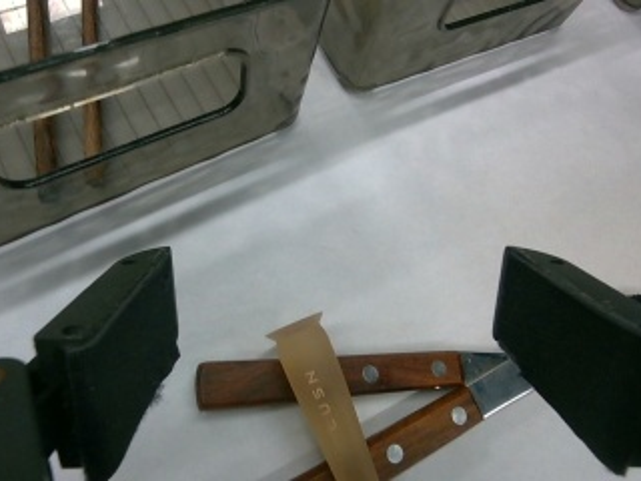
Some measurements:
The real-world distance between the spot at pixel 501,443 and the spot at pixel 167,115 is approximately 0.190 m.
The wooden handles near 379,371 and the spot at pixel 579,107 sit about 0.185 m from each other.
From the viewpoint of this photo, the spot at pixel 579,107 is 0.238 m away.
